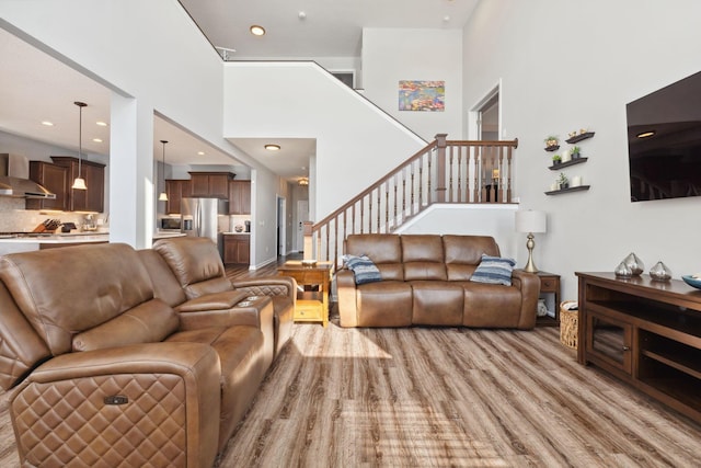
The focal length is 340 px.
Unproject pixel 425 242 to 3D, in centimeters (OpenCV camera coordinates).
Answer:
(94, 11, 427)

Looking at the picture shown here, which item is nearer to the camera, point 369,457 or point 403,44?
point 369,457

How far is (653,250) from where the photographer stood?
2602 mm

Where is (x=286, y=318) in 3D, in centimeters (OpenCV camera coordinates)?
(-53, 69, 280)

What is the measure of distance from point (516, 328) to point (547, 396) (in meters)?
1.52

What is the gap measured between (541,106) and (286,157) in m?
4.95

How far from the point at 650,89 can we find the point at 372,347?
9.98 ft

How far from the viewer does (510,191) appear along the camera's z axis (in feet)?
16.4

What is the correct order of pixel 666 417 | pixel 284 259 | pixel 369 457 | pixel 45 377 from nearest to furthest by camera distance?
pixel 45 377, pixel 369 457, pixel 666 417, pixel 284 259

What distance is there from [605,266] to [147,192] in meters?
4.52

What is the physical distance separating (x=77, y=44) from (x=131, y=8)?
3.16ft

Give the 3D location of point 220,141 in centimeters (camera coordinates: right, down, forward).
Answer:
(-218, -154, 573)

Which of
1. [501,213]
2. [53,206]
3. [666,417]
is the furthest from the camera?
[53,206]

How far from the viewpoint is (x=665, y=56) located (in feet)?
8.21

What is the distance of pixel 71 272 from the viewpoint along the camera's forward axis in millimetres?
1519

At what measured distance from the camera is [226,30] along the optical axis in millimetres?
7199

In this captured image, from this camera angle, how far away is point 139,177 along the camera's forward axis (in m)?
3.39

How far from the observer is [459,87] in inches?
276

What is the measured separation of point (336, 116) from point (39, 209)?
570 centimetres

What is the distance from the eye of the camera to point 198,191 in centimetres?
872

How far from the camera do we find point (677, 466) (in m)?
1.57

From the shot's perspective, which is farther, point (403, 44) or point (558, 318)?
point (403, 44)

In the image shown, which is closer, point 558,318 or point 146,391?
point 146,391
